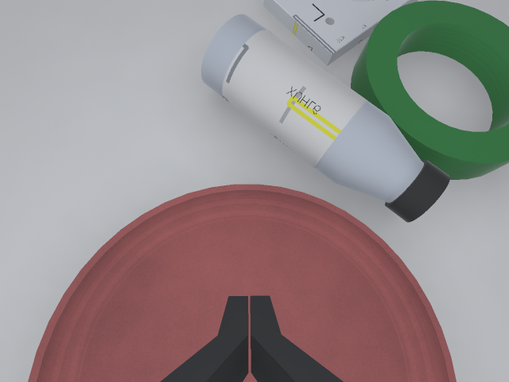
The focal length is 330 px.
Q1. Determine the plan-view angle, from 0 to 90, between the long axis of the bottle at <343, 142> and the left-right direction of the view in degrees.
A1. 39

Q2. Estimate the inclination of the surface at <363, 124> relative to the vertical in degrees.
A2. 84

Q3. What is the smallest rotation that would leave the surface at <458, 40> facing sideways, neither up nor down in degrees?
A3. 0

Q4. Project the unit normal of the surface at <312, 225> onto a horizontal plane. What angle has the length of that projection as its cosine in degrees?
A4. 55

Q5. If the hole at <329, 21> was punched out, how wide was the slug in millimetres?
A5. 6

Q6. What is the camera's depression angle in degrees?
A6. 70

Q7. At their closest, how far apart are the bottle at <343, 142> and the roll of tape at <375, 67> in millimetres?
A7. 4

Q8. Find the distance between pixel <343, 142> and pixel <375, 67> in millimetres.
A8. 65

